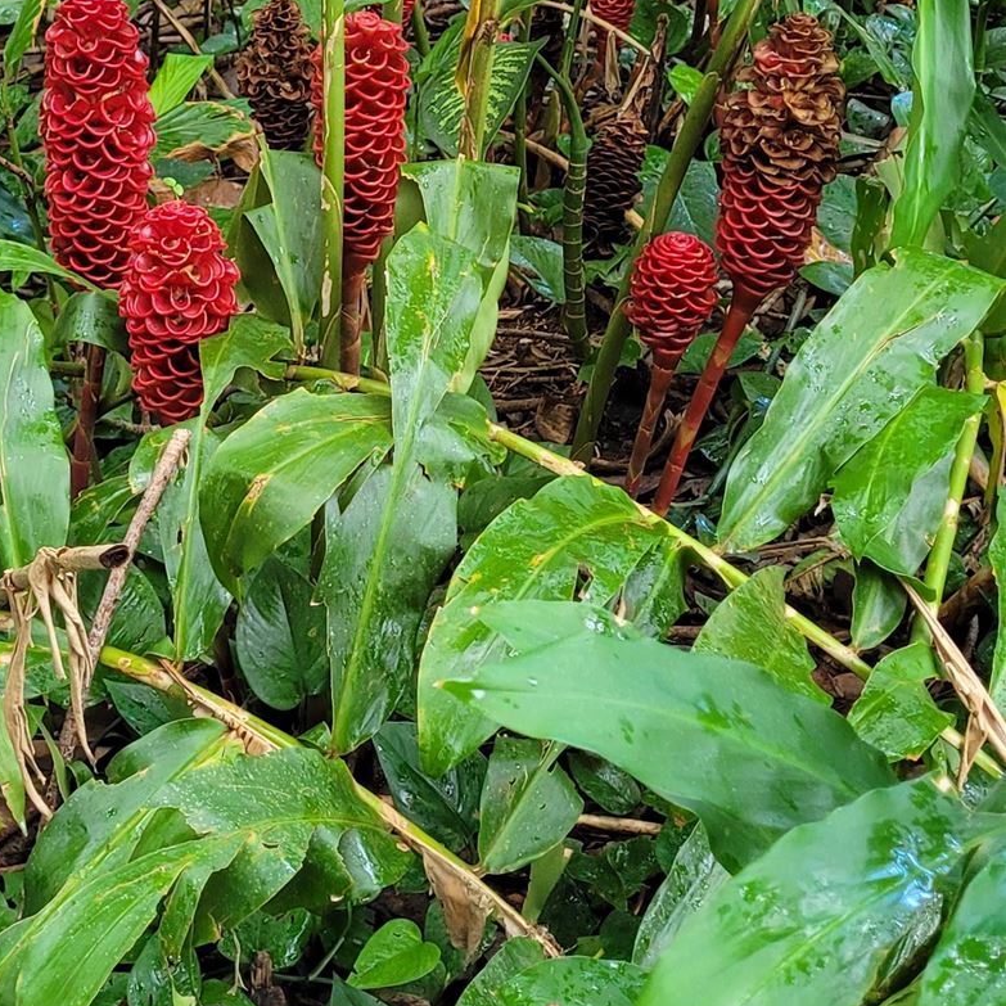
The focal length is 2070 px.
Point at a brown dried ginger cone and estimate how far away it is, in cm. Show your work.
Position in the image: (785, 109)
Edge pixels: (774, 184), (803, 12)
Size in the image = √((803 - 774)² + (184 - 12)²) = 174 px
Real size ≈ 8.2 cm
Distance from the camera = focal length × real size / size in the image = 2070 × 8.2 / 174 = 97.6 cm
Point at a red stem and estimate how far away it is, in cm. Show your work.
Position in the image: (702, 400)
Edge pixels: (658, 513), (744, 300)
Size in the image = √((744 - 658)² + (513 - 300)²) = 230 px
Real size ≈ 11.6 cm
Distance from the camera = focal length × real size / size in the image = 2070 × 11.6 / 230 = 104.4 cm
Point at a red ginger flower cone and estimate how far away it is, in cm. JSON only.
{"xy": [95, 134], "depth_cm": 92.2}
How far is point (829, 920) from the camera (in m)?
0.582
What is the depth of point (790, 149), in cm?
98.0
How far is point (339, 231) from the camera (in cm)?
99.8
